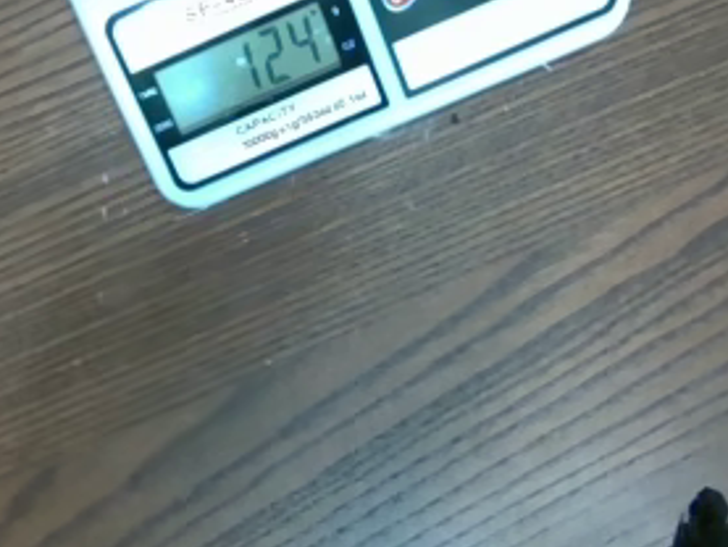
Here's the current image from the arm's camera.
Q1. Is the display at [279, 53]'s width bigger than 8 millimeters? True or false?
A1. true

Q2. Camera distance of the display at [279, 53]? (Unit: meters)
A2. Roughly 0.252 meters.

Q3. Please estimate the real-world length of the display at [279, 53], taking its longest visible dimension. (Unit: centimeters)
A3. It's about 5.3 centimeters long.

